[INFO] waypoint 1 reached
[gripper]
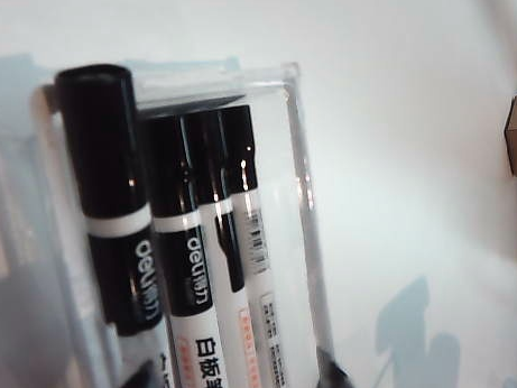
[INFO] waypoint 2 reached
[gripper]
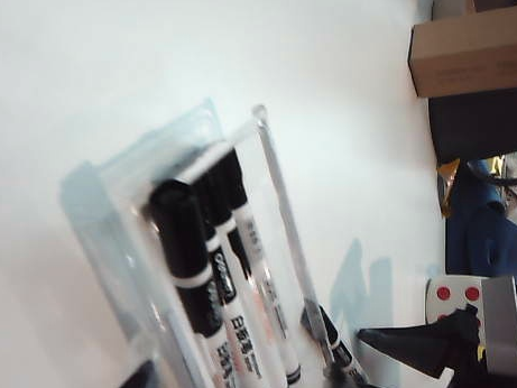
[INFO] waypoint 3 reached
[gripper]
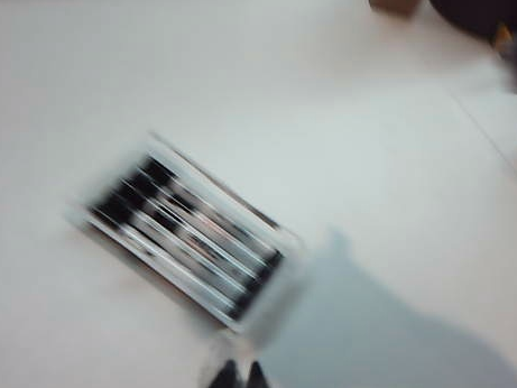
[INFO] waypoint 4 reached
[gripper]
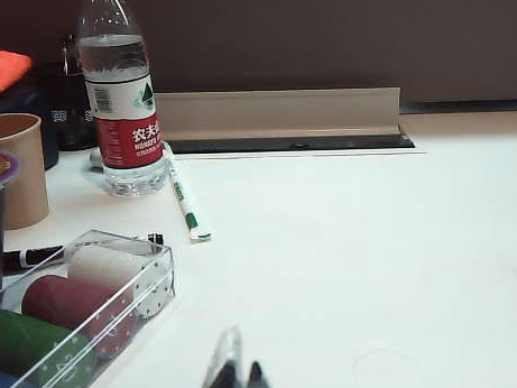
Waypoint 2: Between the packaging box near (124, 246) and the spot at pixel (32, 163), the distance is 5.0cm.
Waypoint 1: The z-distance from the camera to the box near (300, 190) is 23.5cm.
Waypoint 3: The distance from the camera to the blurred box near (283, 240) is 44.3cm.
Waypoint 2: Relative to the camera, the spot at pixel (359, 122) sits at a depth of 44.3cm.
